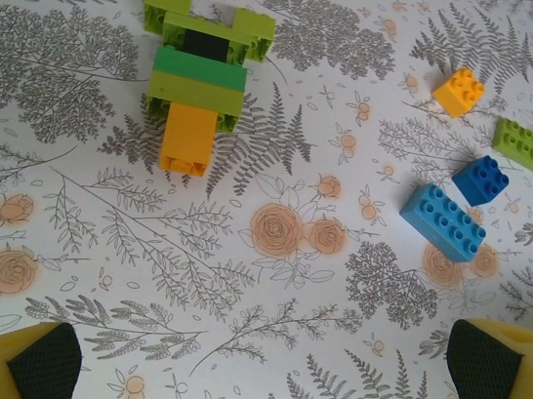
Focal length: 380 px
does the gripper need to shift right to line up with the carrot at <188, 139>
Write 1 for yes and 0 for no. 0
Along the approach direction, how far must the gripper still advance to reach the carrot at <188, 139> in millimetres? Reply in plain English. The carrot at <188, 139> lies ahead of the gripper tips, along the gripper axis, by 172 mm.
